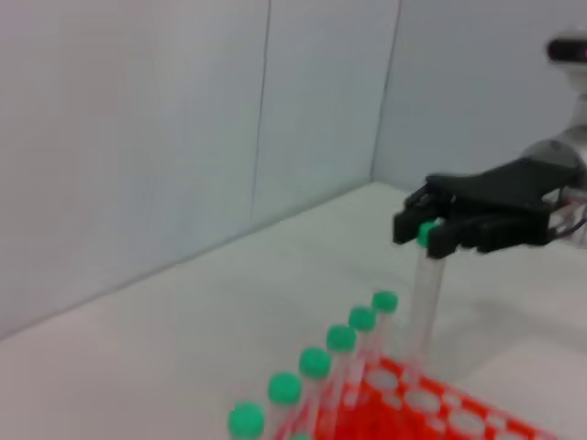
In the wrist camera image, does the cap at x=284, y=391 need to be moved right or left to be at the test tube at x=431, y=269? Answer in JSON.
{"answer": "right"}

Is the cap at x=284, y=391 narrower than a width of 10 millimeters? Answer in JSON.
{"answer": false}

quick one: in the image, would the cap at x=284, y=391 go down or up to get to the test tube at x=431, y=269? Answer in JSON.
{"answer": "up"}

